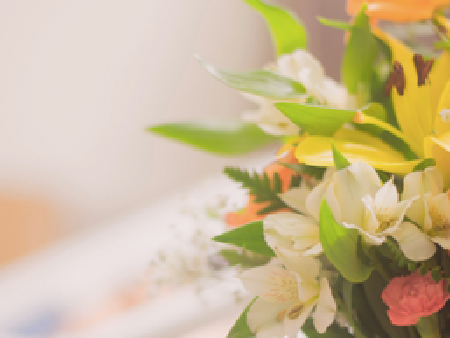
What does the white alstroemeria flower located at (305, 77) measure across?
5.1 cm
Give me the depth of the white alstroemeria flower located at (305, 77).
41.8 cm
